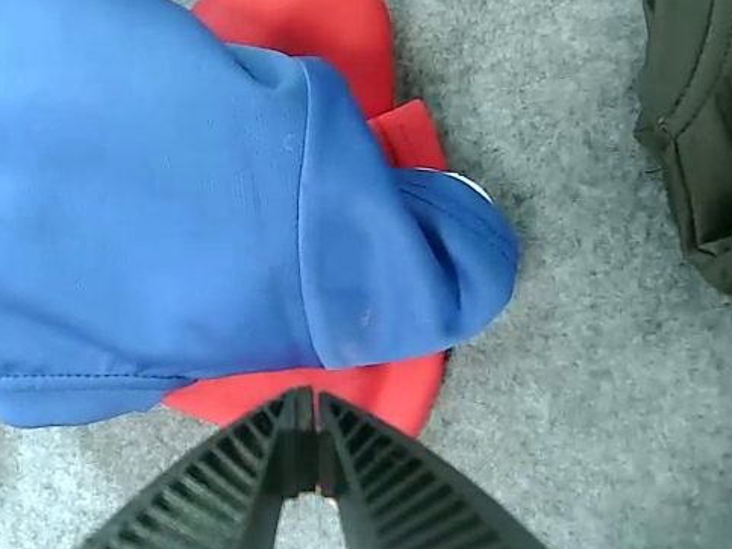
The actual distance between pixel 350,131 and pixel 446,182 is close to 4.4 cm.
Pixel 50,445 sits 30.4 cm from the camera.
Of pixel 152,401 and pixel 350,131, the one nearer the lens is pixel 350,131.
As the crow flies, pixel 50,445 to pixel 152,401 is 8.7 cm.
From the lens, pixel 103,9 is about 20.7 cm away.
